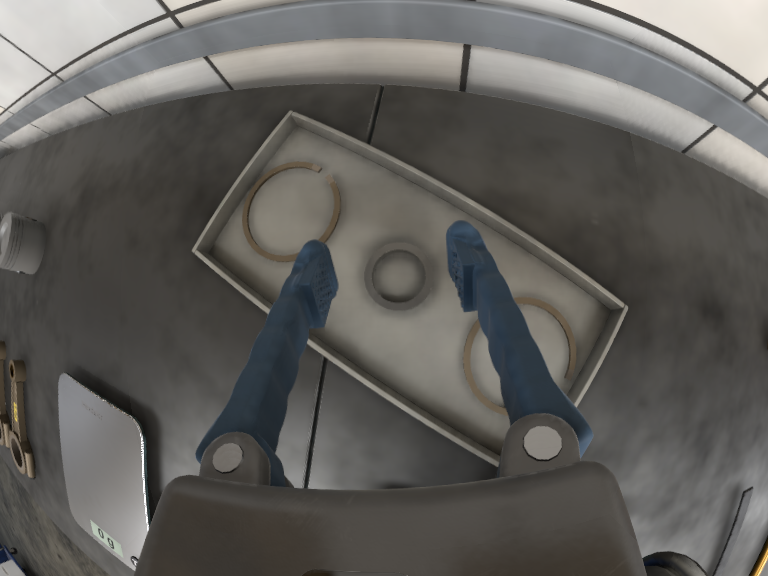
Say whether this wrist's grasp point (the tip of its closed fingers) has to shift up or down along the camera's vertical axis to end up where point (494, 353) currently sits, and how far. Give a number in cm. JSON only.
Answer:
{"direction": "down", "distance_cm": 3.8}

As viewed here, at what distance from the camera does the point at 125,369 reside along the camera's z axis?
253 millimetres

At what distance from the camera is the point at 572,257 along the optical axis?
0.22m

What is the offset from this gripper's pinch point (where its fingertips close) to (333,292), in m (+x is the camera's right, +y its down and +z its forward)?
(-0.030, 0.018, 0.001)

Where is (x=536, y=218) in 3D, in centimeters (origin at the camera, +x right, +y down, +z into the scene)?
(11.2, -5.1, 22.5)

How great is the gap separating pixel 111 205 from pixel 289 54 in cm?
25.5

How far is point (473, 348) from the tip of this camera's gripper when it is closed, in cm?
8.9

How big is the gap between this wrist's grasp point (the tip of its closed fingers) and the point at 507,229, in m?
0.09

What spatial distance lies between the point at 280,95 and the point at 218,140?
0.07 metres

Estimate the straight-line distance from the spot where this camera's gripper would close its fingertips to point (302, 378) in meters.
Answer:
0.12

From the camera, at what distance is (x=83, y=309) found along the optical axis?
27.1 cm

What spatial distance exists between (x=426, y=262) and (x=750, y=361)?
346mm

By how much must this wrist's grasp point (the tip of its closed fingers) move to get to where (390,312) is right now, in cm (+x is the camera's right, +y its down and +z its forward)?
(0.1, 3.2, 5.0)

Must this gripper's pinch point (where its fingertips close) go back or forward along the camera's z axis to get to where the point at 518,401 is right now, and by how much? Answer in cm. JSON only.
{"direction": "back", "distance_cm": 9.5}

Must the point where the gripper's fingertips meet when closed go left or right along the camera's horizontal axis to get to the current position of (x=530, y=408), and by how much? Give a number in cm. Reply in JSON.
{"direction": "right", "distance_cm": 3.4}

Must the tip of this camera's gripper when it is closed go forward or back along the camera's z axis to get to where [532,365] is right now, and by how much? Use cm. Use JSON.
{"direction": "back", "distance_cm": 9.0}

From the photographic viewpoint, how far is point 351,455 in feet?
0.72

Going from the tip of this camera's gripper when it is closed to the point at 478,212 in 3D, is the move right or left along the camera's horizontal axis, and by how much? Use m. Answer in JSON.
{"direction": "right", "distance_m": 0.061}

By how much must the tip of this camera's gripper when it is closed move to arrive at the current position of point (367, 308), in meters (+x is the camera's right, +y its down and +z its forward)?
(-0.014, 0.029, 0.052)

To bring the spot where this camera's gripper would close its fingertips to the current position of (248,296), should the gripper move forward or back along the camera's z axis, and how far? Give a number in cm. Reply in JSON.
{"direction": "forward", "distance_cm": 4.7}
